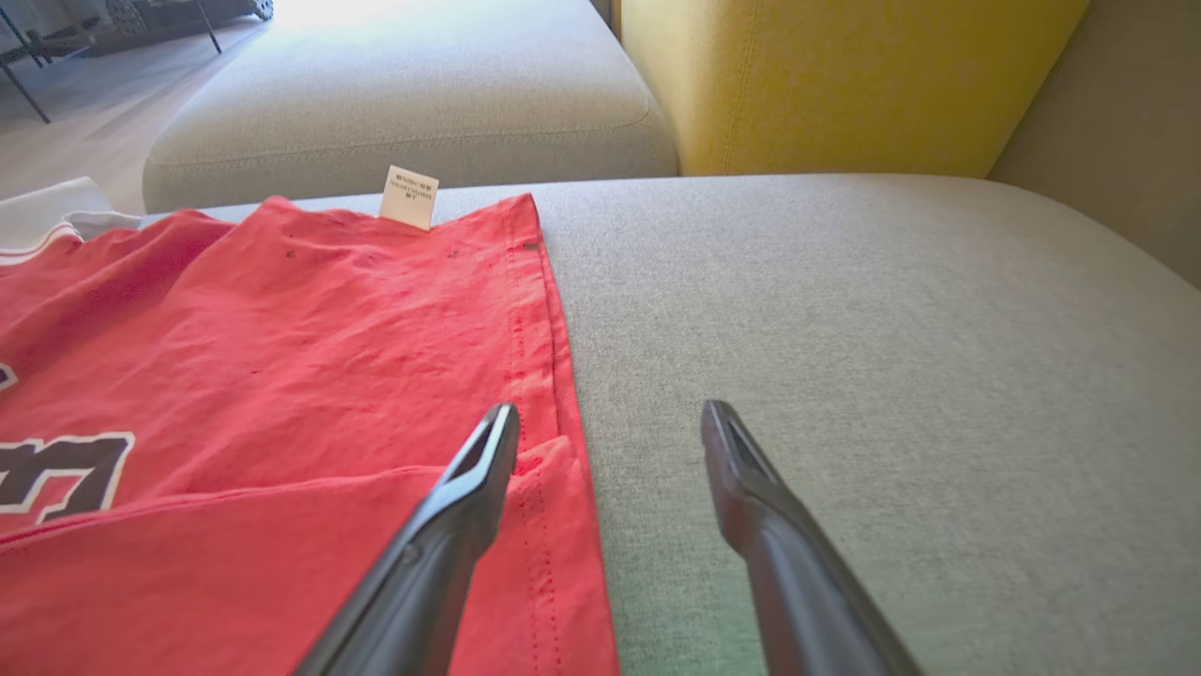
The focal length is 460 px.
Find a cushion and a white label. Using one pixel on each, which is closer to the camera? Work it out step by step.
Cushion: pixel (477, 92), depth: about 48.0 cm
White label: pixel (410, 189), depth: about 24.8 cm
Compare the depths: 24.8 < 48.0
Answer: white label
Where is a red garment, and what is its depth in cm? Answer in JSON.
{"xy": [265, 362], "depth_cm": 17.3}
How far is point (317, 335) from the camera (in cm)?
18.4
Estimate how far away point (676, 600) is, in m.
0.135
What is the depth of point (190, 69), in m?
1.698
